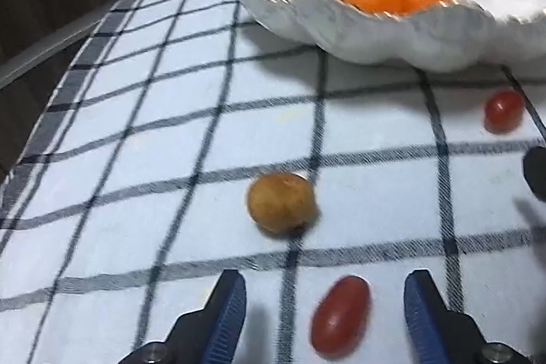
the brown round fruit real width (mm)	28
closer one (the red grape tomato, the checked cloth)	red grape tomato
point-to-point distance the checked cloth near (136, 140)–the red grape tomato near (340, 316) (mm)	166
